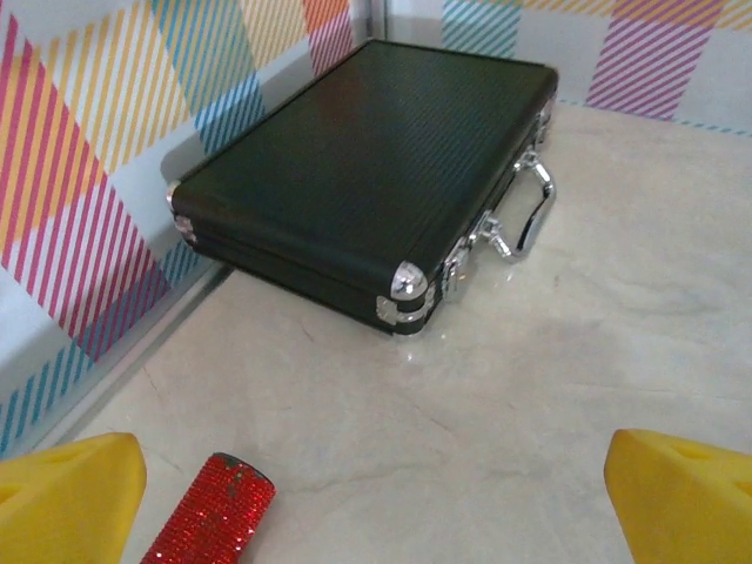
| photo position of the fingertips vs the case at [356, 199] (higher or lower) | lower |
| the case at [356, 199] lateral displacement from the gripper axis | 0.8 centimeters left |
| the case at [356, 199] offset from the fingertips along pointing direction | 22.6 centimeters |
